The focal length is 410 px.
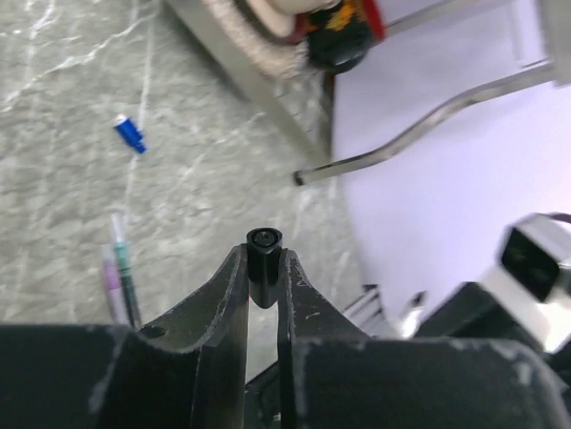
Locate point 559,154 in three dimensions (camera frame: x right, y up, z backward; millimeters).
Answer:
(411, 90, -609)

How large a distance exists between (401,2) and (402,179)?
0.298 m

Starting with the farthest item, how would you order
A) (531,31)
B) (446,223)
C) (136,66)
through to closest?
(446,223) > (531,31) > (136,66)

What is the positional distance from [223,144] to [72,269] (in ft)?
0.761

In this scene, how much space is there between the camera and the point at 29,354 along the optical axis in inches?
1.28

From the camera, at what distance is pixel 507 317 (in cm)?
25.8

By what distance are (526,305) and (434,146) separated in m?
0.488

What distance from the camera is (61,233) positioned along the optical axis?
0.321m

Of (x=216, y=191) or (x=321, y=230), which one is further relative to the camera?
(x=321, y=230)

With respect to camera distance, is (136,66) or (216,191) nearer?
(136,66)

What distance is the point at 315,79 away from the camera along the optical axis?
66.3 centimetres

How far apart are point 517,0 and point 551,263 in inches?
21.32

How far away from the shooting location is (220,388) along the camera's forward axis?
79mm

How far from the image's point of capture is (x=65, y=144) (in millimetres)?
334

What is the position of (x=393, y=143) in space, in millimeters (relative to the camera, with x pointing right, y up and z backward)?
(140, 92, -533)

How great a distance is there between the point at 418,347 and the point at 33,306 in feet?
1.091

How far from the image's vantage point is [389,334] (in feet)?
2.675

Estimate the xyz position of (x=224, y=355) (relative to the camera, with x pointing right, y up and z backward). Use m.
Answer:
(-0.012, -0.028, -0.082)

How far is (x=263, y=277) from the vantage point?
5.54 inches

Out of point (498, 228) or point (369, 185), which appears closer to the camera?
point (498, 228)

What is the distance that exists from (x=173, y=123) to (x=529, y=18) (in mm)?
547

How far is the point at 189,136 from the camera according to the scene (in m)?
0.451

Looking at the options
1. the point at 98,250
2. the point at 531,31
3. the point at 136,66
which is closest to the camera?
the point at 98,250
